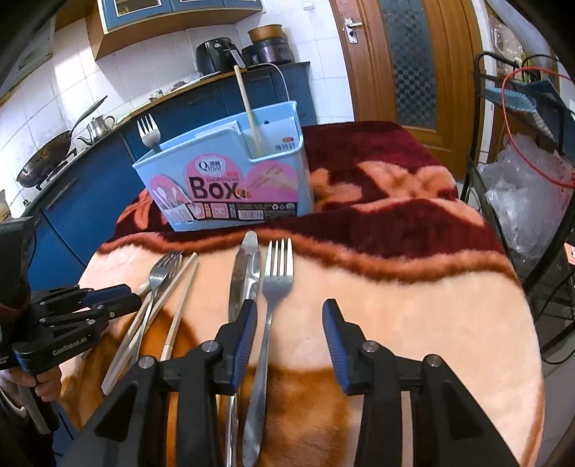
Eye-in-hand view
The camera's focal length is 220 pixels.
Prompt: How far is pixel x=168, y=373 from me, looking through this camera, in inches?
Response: 2.6 inches.

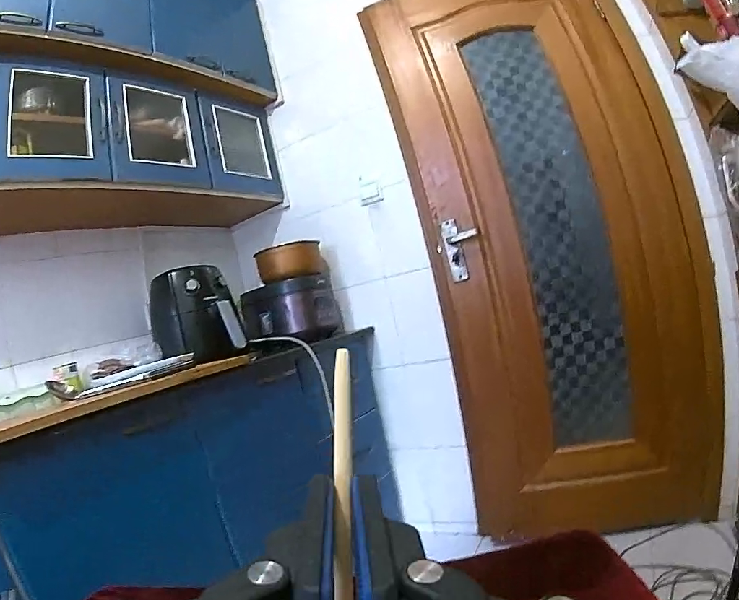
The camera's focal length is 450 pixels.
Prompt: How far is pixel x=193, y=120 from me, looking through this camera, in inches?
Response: 50.7 inches.

